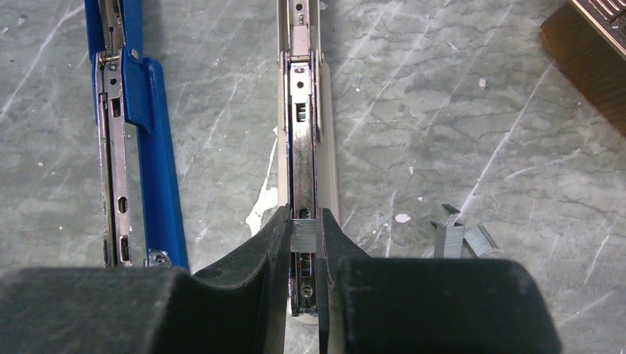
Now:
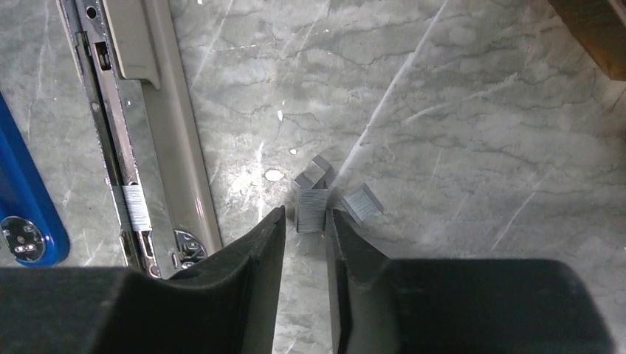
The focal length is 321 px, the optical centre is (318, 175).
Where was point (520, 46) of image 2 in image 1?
[579, 131]
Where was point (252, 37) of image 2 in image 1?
[394, 115]
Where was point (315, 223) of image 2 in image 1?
hidden
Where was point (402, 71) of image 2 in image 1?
[502, 144]
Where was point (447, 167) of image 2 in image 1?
[540, 213]
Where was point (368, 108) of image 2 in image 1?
[479, 168]
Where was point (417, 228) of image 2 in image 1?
hidden
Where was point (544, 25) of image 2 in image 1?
[592, 120]
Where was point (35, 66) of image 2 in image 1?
[210, 124]
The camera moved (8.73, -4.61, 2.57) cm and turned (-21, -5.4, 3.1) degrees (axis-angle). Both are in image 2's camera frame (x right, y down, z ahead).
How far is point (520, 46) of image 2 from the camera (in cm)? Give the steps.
In image 1: (579, 131)
Lens distortion: small
With the camera's turn undone = (579, 131) rotated by (21, 5.4, -3.1) degrees = (672, -33)
Parallax in x = 672 - 520 = 152 px
Pixels from centre = 672 - 318 = 354 px
Depth = (focal length × move right - pixels from centre × move ahead) / parallax = (321 × 8.73 - 354 × 2.57) / 152 = (2802.33 - 909.78) / 152 = 1892.55 / 152 = 12.5 cm
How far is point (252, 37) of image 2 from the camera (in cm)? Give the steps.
In image 1: (394, 115)
Lens distortion: small
With the camera's turn undone = (394, 115) rotated by (21, 5.4, -3.1) degrees = (435, -33)
Parallax in x = 435 - 252 = 183 px
Pixels from centre = 435 - 318 = 117 px
Depth = (focal length × move right - pixels from centre × move ahead) / parallax = (321 × 8.73 - 117 × 2.57) / 183 = (2802.33 - 300.69) / 183 = 2501.64 / 183 = 13.7 cm
